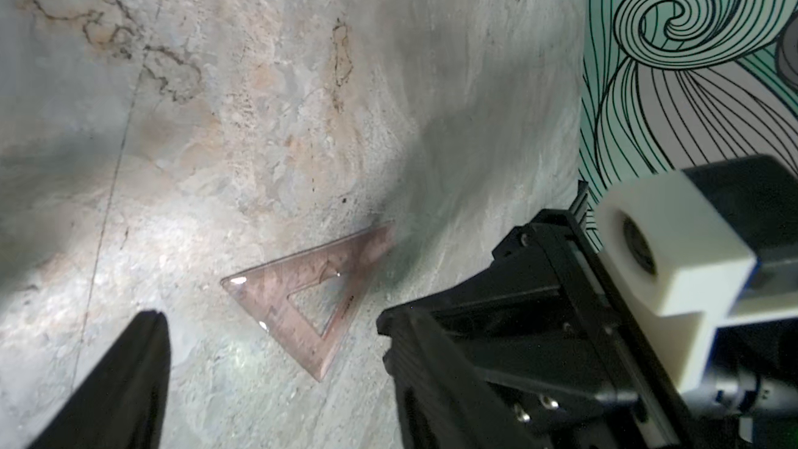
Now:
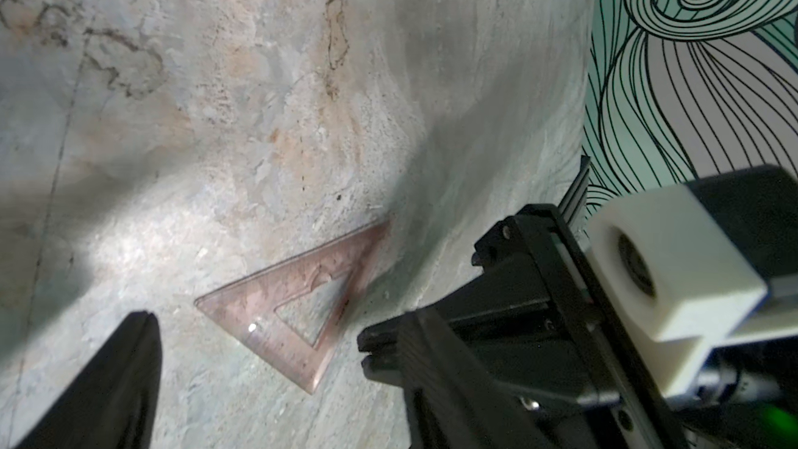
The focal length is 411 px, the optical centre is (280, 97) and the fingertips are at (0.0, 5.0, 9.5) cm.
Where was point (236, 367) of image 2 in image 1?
[254, 346]
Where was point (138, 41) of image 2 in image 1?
[183, 57]
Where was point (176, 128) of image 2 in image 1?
[210, 129]
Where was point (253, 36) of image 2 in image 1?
[273, 55]
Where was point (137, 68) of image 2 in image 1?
[182, 78]
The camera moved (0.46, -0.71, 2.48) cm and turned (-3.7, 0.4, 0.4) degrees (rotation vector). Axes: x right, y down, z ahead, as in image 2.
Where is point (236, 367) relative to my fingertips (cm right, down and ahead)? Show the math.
In image 1: (254, 346)
Lens distortion: small
Without the rotation = (254, 346) rotated by (3.7, -0.4, -0.4) degrees = (254, 311)
Parallax in y = 311 - 367 = -56 px
Pixels from centre = 311 - 97 = 214 px
Depth = (focal length · move down - pixels from centre · move ahead) / parallax = (411 · (-0.71) - 214 · 2.48) / (-56) = (-291.81 - 530.72) / (-56) = -822.53 / (-56) = 14.7 cm
Right of the camera ≈ -1.6 cm
Down from the camera ≈ 9.0 cm
Offset = (right, down, depth) - fingertips = (-1.6, 9.0, 14.7) - (0.0, 5.0, 9.5) = (-1.6, 4.0, 5.2) cm
Between the fingers? no
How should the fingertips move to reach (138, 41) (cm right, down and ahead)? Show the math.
In image 1: (183, 57)
Lens distortion: small
Without the rotation = (183, 57) rotated by (3.7, -0.4, -0.4) degrees = (179, 31)
Parallax in x = 179 - 138 = 41 px
Pixels from centre = 179 - 280 = -101 px
Depth = (focal length · move right - pixels from centre · move ahead) / parallax = (411 · 0.46 - (-101) · 2.48) / 41 = (189.06 - (-250.48)) / 41 = 439.54 / 41 = 10.7 cm
Right of the camera = (x - centre x) · depth / focal length = (138 - 280) · 10.7 / 411 = -3.7 cm
Down from the camera = (y - centre y) · depth / focal length = (41 - 97) · 10.7 / 411 = -1.5 cm
Offset = (right, down, depth) - fingertips = (-3.7, -1.5, 10.7) - (0.0, 5.0, 9.5) = (-3.7, -6.5, 1.2) cm
Between the fingers? no
